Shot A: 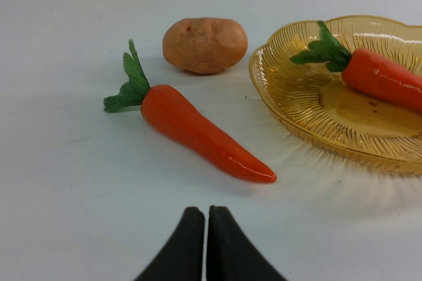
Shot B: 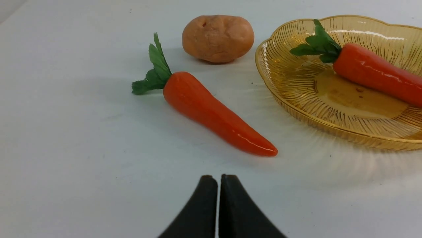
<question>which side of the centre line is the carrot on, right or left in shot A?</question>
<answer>right</answer>
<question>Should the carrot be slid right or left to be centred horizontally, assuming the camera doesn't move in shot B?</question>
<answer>left</answer>
